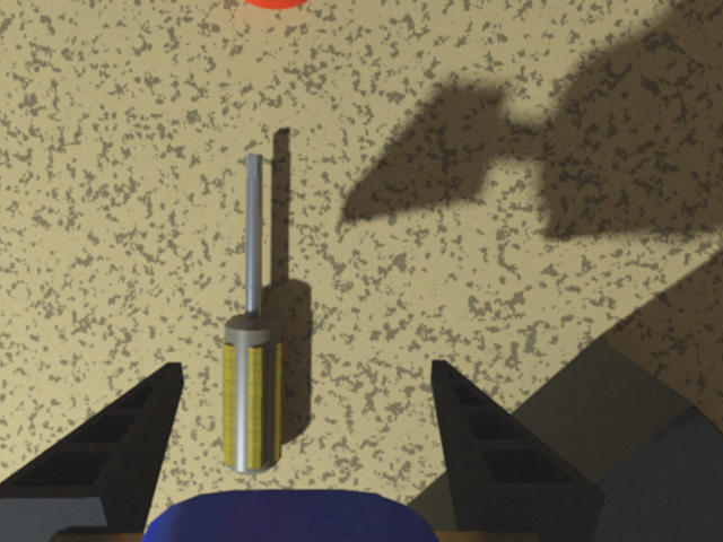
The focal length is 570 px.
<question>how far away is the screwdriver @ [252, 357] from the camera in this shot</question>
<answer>232 mm.</answer>
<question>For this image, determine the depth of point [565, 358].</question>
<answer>250 mm.</answer>
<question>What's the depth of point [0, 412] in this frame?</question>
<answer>271 mm.</answer>
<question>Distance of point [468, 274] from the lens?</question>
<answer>248 mm.</answer>
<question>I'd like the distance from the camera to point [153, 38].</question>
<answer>244 mm.</answer>
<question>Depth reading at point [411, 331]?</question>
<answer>253 mm.</answer>
